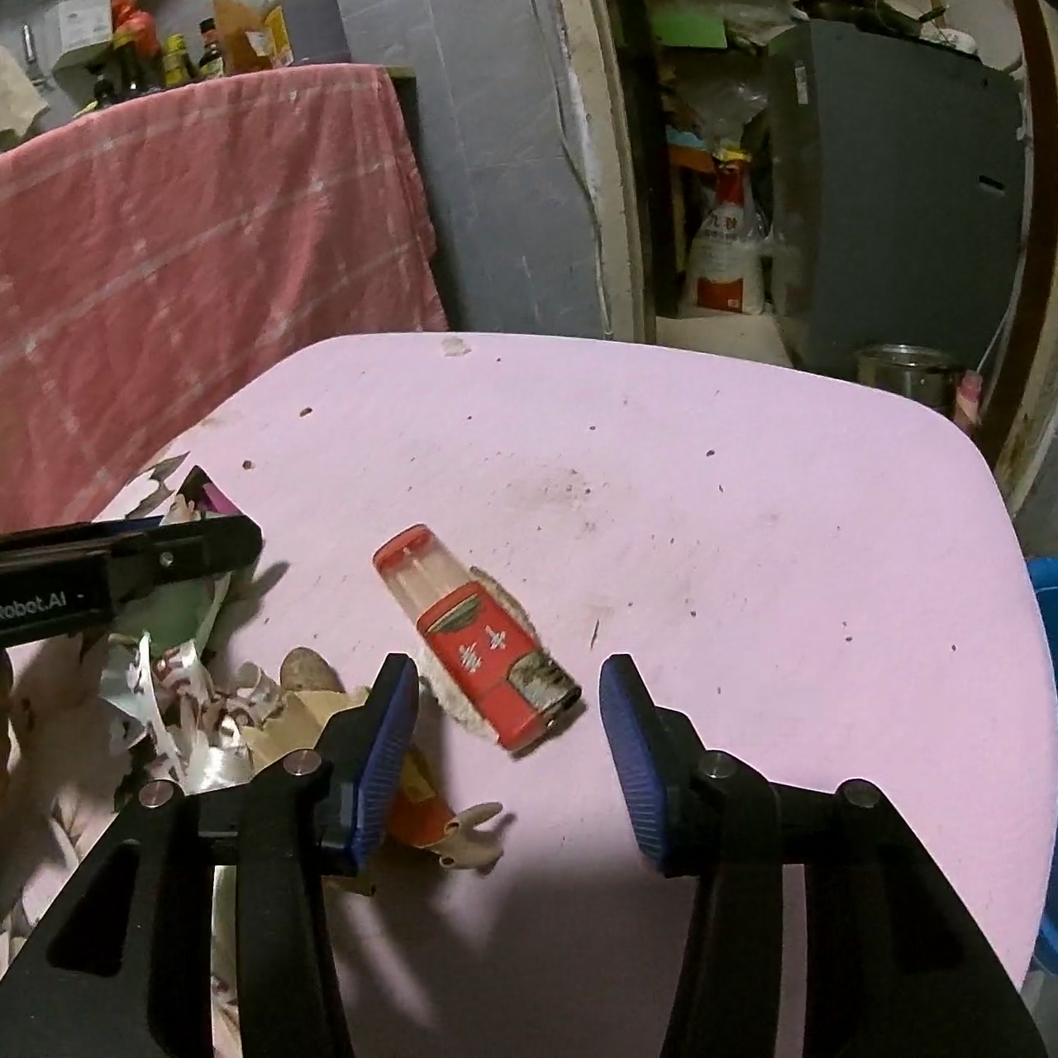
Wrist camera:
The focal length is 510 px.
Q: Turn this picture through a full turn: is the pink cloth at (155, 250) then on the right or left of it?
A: Left.
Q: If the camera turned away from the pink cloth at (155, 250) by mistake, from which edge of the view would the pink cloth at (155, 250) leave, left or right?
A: Left.
